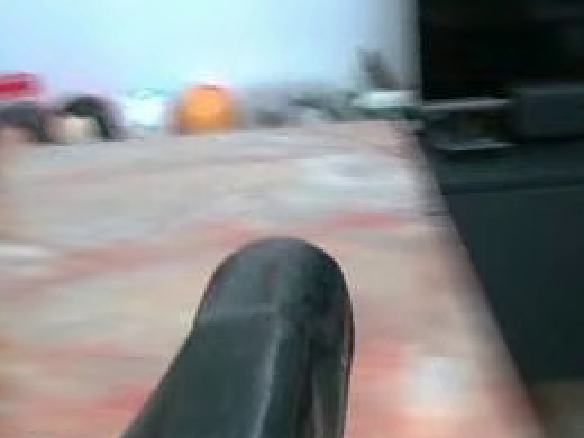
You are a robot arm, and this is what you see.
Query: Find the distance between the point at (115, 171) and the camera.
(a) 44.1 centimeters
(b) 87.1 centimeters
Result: b
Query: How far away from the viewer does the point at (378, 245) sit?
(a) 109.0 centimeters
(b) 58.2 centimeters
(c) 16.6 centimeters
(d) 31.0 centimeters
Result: b
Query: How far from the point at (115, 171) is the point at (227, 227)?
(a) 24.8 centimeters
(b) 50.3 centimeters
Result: a
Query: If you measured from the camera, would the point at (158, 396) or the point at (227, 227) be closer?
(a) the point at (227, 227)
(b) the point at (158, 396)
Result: b
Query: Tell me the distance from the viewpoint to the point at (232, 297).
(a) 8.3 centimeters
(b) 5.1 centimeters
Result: a
